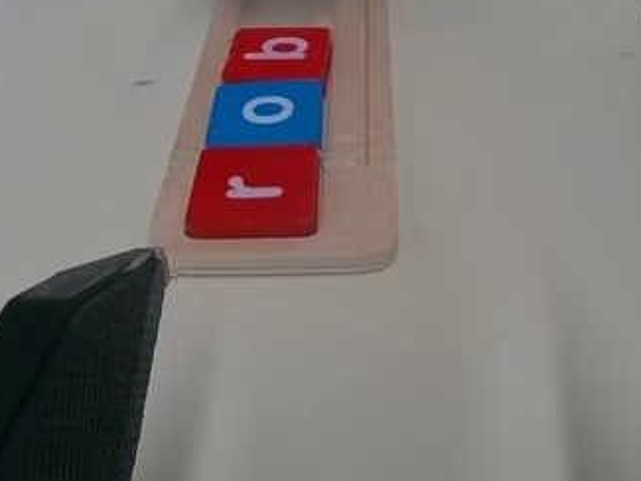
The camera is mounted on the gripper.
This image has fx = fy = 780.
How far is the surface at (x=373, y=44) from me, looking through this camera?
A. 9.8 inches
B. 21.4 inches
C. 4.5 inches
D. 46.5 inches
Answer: A.
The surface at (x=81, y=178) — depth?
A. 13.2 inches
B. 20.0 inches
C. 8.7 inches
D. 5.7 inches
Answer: C.
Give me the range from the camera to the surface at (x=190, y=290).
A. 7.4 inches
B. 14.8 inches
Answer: A.
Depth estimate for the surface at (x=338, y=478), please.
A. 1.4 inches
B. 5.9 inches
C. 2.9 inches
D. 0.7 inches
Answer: B.
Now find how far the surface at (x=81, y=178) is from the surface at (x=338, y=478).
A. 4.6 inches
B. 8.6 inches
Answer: A.
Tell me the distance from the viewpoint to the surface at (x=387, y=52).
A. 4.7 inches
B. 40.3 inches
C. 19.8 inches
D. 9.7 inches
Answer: D.
